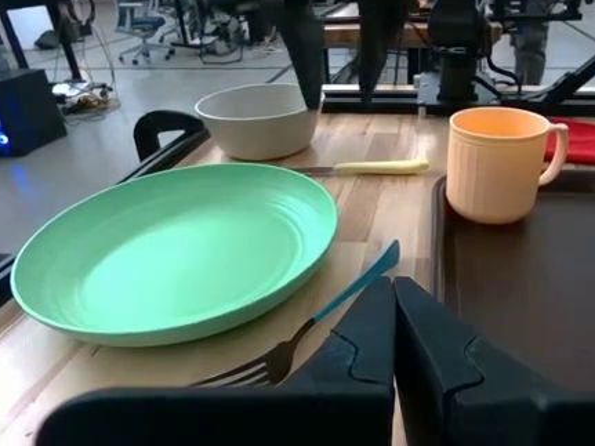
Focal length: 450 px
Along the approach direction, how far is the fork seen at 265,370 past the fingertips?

13.1 cm

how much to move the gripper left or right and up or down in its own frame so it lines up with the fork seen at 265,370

6.7 cm left / 12.4 cm down

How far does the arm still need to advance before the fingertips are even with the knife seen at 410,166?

42.0 cm

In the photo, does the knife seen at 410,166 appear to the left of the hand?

No

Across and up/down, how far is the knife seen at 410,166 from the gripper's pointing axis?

5.2 cm right / 6.1 cm down

